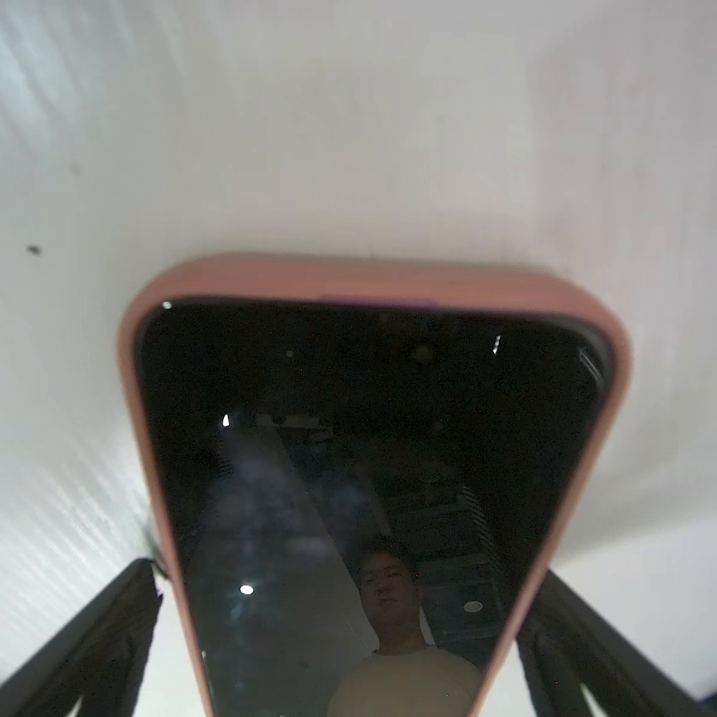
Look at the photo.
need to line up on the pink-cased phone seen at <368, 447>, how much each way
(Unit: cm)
right 0.6; up 4.4

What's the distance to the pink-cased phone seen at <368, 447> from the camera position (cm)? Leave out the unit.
6.8

